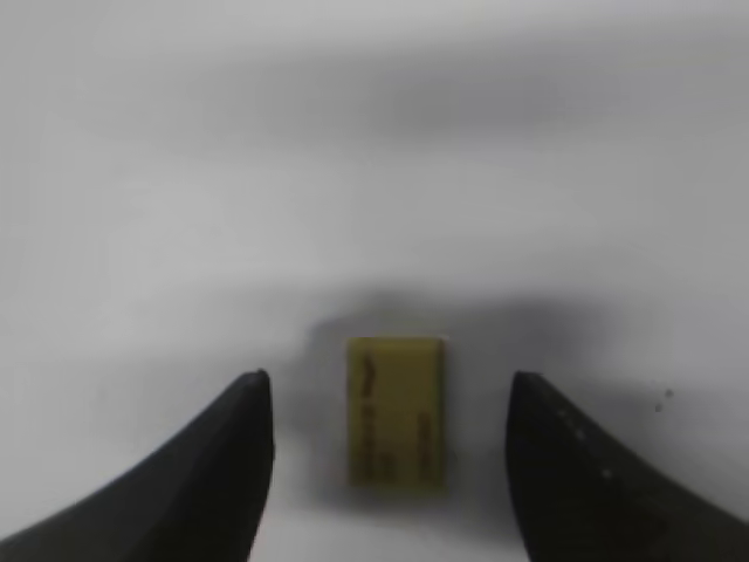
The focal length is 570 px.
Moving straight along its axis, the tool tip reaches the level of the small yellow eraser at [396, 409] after 8 mm.
